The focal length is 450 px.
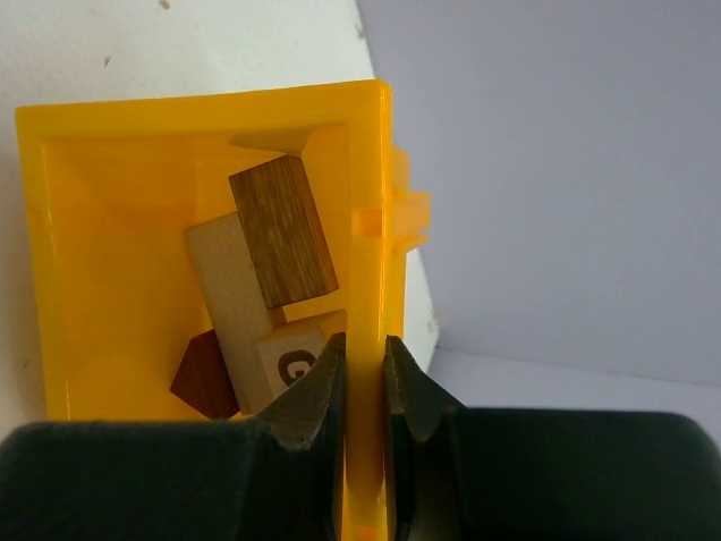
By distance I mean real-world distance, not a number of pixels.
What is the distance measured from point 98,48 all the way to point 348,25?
246 millimetres

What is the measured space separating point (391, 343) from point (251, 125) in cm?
6.8

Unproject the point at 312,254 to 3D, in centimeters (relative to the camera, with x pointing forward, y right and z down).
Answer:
(15.9, -1.7, -0.6)

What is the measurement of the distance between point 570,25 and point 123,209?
365mm

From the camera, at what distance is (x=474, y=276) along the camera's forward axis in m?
0.587

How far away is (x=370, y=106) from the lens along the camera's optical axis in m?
0.103

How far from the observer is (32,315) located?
0.174 meters

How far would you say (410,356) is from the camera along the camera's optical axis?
116 mm

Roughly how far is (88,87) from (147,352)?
11.3cm

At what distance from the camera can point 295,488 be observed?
0.046 m

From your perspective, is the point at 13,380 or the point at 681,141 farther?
the point at 681,141

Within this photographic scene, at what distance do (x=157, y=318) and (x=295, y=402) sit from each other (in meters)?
0.117

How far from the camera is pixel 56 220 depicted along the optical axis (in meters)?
0.140

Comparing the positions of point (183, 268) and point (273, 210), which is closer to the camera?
point (273, 210)

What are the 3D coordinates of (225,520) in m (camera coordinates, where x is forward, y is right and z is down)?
(0.030, -0.009, 0.017)

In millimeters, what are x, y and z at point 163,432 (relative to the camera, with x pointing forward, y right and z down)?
(34, -15, 12)

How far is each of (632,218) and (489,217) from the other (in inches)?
5.80

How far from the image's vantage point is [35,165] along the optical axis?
13.4cm

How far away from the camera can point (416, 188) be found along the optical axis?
1.757 feet

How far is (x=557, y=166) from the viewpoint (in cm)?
44.4

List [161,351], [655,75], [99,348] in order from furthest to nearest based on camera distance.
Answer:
[655,75] → [161,351] → [99,348]

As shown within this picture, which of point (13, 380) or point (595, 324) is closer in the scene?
point (13, 380)

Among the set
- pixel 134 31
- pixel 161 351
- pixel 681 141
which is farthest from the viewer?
pixel 681 141
